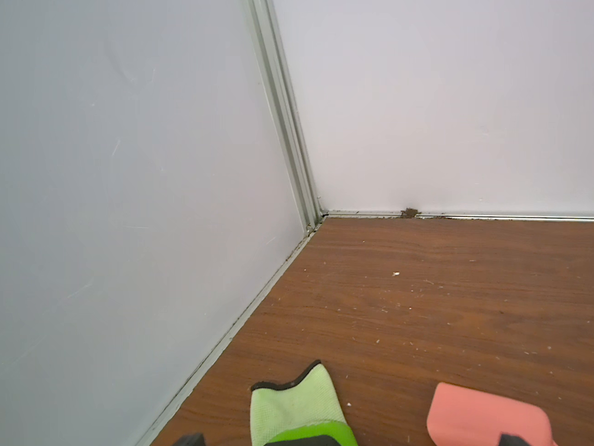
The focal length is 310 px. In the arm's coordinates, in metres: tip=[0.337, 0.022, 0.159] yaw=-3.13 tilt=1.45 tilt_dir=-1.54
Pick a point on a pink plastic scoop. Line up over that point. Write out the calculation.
Pink plastic scoop: pixel (474, 421)
Where the gripper would land: below the image
Gap right in the image ≈ 0.073 m
Gap up in the image ≈ 0.070 m
Image right, in the arm's axes = (cos(yaw), sin(yaw)) = (cos(-3.13), sin(-3.13)) = (-1.000, -0.012)
Image up, in the arm's axes = (-sin(yaw), cos(yaw)) = (0.012, -1.000)
Move = gap right * image right + gap up * image up = 0.073 * (-1.000, -0.012) + 0.070 * (0.012, -1.000) = (-0.072, -0.071) m
New position = tip + move = (0.337, 0.022) + (-0.072, -0.071) = (0.265, -0.049) m
Distance to move = sqrt((-0.072)^2 + (-0.071)^2) = 0.101 m
Lined up before moving (within 0.02 m)? 0.101 >= 0.02, so no
